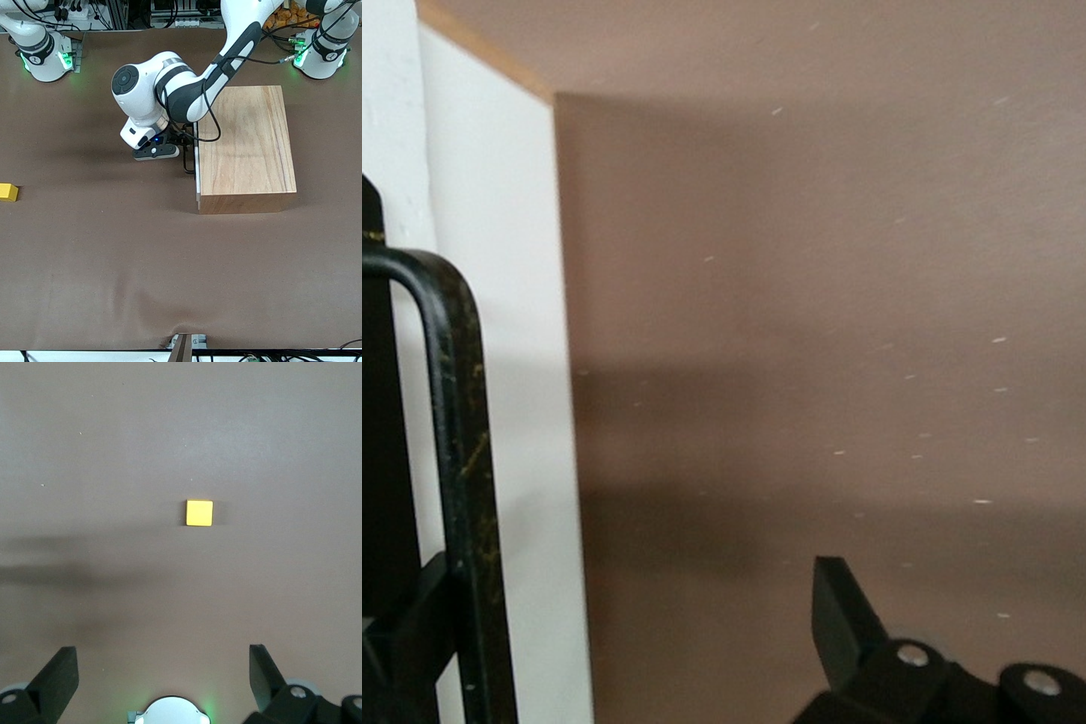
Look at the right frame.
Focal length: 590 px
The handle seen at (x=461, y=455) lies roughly 7.0 cm from the fingertips.
